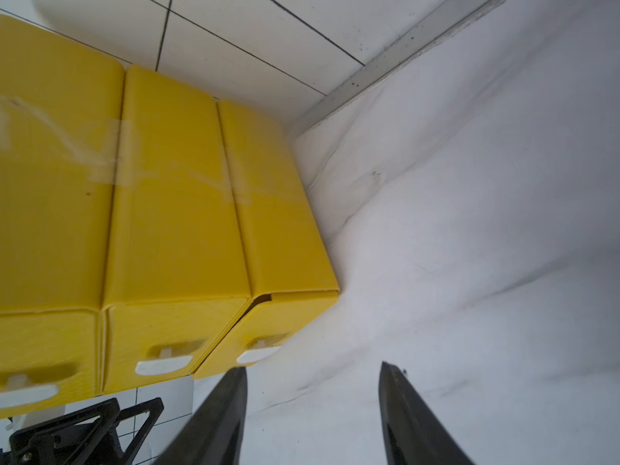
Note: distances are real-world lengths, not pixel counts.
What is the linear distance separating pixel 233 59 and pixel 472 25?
17.7 cm

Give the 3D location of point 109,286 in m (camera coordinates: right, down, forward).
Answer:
(-0.094, 0.024, 0.123)

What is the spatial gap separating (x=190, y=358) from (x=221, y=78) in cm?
23.0

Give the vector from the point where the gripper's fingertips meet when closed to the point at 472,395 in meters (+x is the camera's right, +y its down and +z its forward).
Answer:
(0.078, 0.024, 0.032)

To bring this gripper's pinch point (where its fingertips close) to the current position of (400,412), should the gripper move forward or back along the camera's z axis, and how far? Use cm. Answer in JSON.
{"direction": "back", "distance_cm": 2.2}

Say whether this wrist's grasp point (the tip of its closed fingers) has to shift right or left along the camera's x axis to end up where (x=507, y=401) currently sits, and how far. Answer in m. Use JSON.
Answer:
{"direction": "right", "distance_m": 0.087}

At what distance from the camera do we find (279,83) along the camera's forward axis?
249 mm

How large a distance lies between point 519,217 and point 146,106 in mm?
245

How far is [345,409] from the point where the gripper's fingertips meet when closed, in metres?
0.13

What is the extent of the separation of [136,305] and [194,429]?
0.268ft

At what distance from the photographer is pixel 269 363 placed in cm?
29.5

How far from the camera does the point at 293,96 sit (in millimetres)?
263

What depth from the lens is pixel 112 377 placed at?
0.640 feet

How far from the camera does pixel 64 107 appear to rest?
0.16 metres

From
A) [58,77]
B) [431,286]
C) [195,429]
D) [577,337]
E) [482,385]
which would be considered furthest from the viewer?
[58,77]

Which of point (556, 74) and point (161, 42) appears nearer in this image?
point (556, 74)

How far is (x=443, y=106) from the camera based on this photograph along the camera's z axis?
0.499 feet

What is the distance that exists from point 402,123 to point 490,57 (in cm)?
5.5

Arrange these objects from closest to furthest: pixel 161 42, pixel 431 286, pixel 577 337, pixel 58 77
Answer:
1. pixel 577 337
2. pixel 431 286
3. pixel 58 77
4. pixel 161 42

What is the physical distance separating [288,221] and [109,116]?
0.14m

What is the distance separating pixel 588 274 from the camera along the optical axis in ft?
0.32

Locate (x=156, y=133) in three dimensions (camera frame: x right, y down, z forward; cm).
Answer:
(-10.9, -6.5, 18.6)

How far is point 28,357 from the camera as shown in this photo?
0.436ft

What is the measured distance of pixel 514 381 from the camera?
115 millimetres

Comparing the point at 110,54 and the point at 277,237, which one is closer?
the point at 277,237

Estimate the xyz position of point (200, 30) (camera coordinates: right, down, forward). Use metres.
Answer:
(-0.083, -0.142, 0.197)

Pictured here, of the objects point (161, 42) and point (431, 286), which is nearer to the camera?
point (431, 286)
